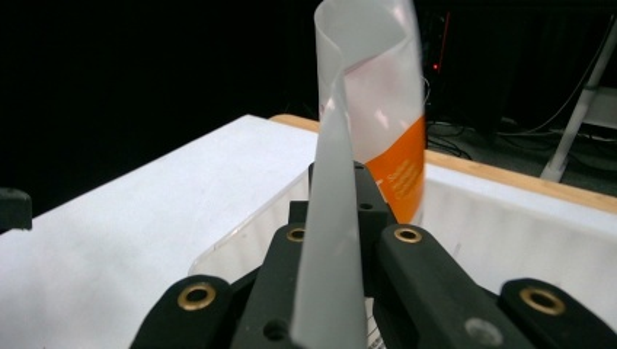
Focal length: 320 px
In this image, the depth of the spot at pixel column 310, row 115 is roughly 1.495 meters.
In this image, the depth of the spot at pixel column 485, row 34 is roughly 1.376 meters.
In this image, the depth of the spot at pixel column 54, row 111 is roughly 0.857 meters.
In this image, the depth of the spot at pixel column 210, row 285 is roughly 0.061 meters.
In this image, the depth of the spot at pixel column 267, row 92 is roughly 1.406 meters.
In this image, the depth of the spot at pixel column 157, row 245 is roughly 0.290 meters.
